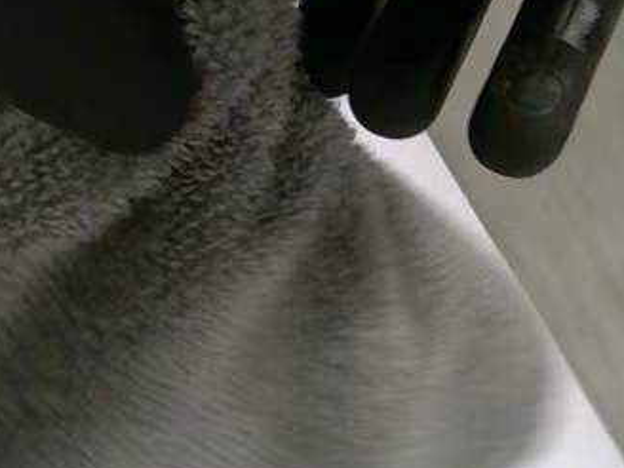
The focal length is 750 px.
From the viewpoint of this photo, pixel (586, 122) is 60.9 cm away.
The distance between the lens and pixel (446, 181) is 63.8 cm.
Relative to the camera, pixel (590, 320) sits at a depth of 61.4 cm.
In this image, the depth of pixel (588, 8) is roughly 11.3 cm.
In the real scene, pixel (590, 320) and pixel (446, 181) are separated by 15.8 cm, point to point.
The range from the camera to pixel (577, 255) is 61.7 cm.
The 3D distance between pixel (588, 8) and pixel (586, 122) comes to 53.0 cm.
